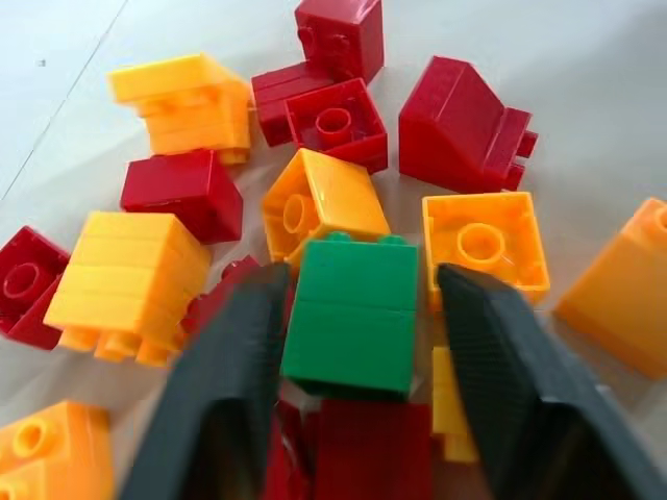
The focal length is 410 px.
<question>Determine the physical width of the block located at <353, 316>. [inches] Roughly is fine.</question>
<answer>1 in, roughly.</answer>
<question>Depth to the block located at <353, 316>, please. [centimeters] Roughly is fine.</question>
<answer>Somewhere near 10 cm.</answer>
